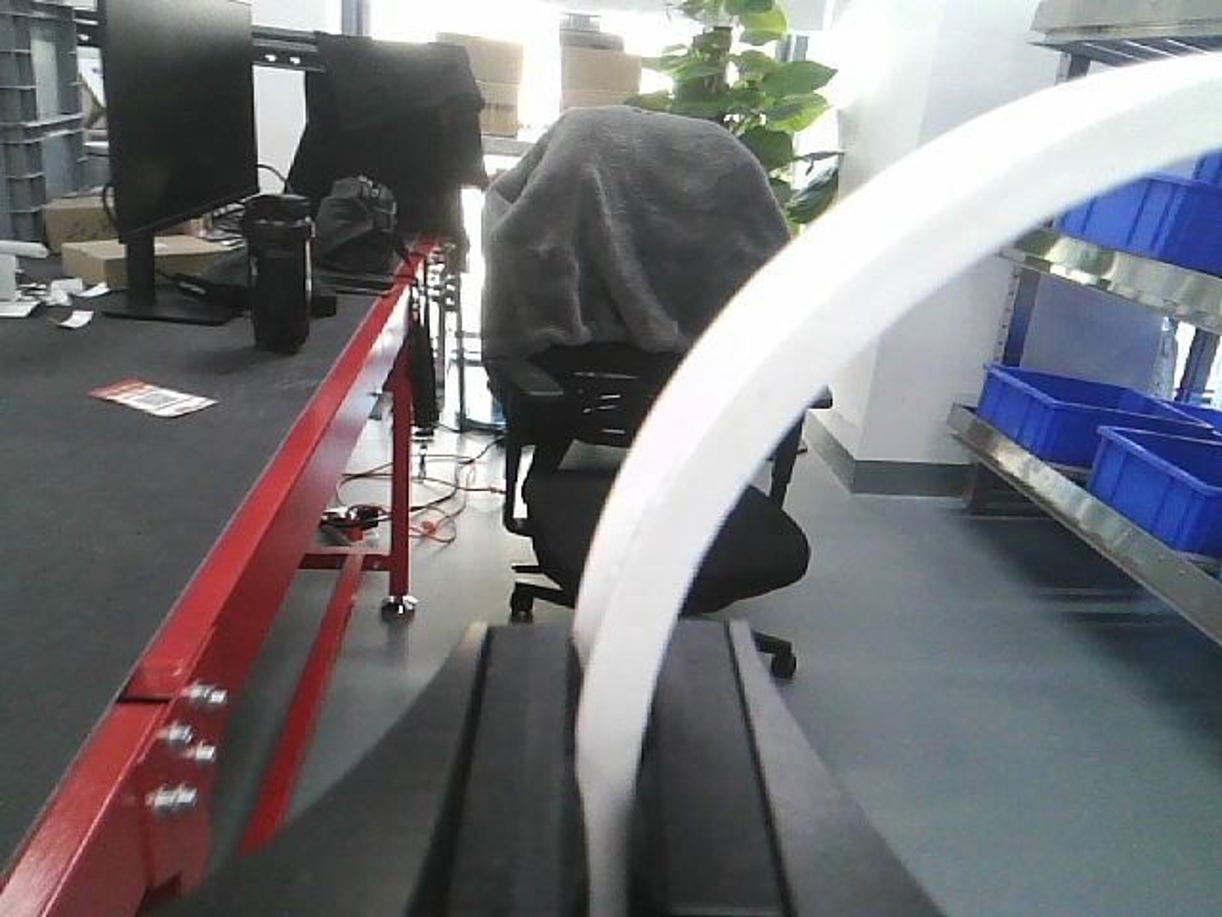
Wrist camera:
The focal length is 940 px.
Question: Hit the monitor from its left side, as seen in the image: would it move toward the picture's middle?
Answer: yes

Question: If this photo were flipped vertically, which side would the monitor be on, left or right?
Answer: left

